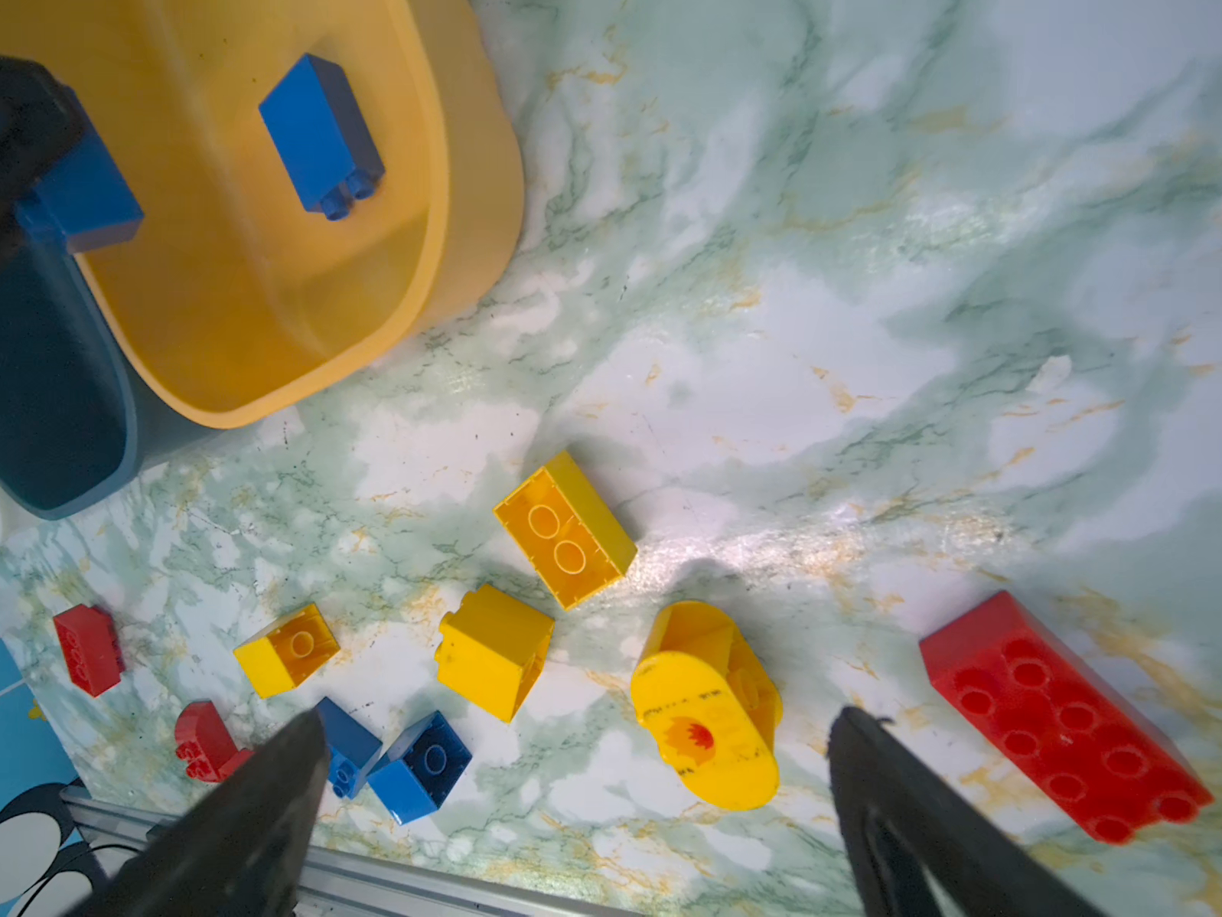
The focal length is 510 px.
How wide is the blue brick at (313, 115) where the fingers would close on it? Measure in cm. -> Looks like 3.4 centimeters.
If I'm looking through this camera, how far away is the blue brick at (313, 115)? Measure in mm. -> Its depth is about 181 millimeters.
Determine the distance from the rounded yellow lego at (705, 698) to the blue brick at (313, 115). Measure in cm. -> ~23.6 centimeters
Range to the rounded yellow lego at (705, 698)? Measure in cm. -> Estimated at 17.7 centimeters.
